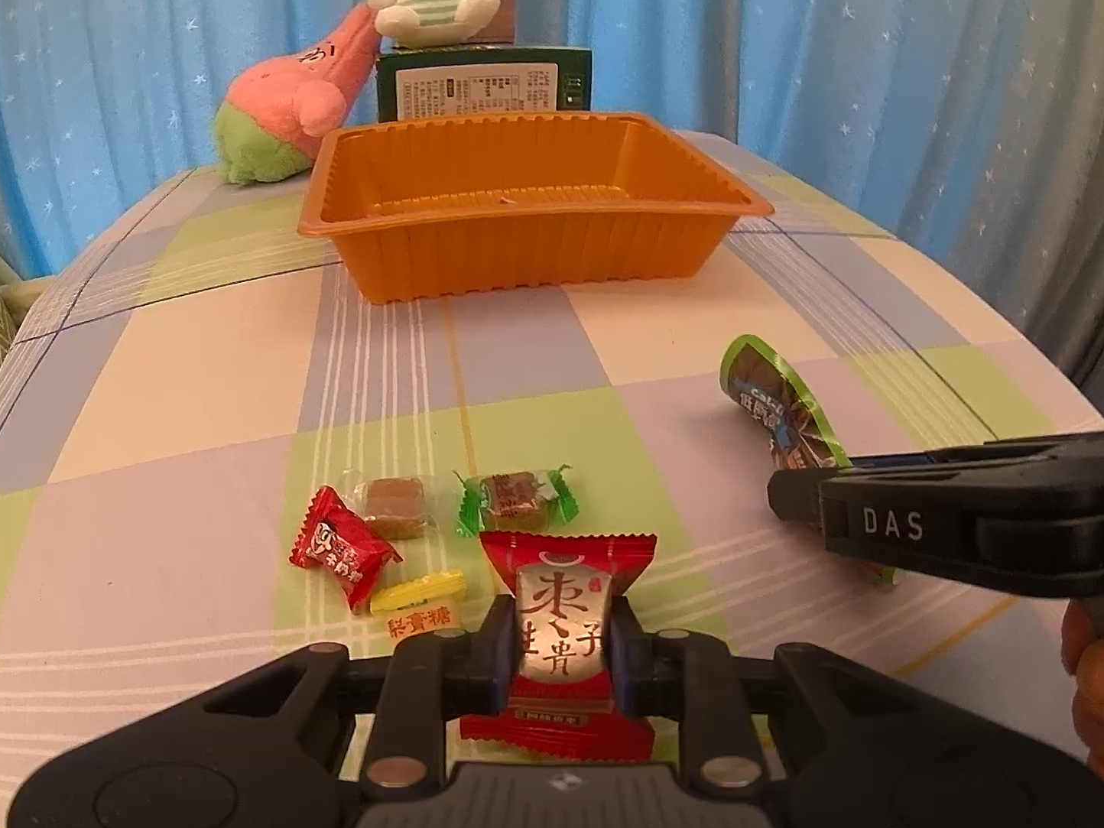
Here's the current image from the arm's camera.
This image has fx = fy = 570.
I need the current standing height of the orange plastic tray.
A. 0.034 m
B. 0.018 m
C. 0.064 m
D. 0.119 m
C.
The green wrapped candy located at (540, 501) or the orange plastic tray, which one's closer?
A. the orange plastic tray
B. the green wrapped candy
B.
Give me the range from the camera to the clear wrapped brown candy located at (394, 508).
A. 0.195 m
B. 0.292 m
A.
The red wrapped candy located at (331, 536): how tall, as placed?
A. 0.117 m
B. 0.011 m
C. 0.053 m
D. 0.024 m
D.
